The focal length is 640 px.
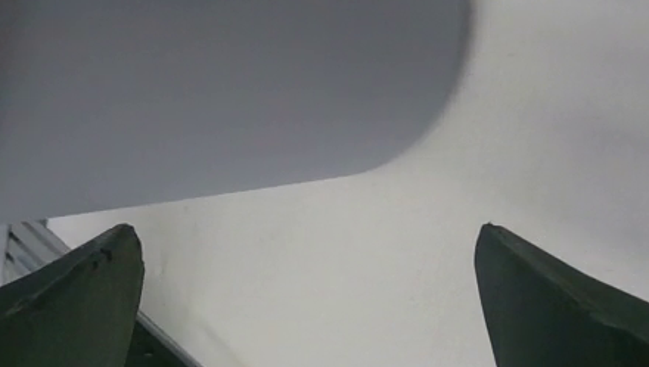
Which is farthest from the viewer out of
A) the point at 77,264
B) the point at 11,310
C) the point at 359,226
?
the point at 359,226

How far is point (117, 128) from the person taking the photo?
8.91 inches

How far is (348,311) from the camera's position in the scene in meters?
0.46

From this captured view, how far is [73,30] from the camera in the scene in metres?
0.19

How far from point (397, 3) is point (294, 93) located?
79 millimetres

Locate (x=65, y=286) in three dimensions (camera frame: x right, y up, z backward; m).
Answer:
(-0.042, -0.017, -0.103)

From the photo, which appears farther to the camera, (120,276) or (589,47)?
(589,47)

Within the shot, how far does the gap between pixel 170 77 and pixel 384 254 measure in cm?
24.1

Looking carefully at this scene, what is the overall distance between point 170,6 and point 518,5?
0.22 metres

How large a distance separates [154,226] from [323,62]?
358mm

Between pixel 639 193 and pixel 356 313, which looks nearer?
pixel 639 193

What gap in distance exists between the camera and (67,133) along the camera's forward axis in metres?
0.21

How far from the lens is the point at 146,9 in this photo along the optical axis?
20.7cm

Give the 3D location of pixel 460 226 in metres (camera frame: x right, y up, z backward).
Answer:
(0.085, -0.026, -0.394)

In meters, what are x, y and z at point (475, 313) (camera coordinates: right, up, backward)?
(0.093, -0.079, -0.393)

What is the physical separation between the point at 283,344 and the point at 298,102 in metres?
0.27

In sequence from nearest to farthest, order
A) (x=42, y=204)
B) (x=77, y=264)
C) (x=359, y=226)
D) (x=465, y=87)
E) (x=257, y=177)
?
1. (x=77, y=264)
2. (x=42, y=204)
3. (x=257, y=177)
4. (x=465, y=87)
5. (x=359, y=226)

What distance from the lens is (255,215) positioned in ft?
1.66

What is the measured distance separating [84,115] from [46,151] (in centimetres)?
1.8

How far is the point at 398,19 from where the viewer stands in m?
0.32

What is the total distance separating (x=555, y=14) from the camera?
34.8cm

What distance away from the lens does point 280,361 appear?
50.3 centimetres
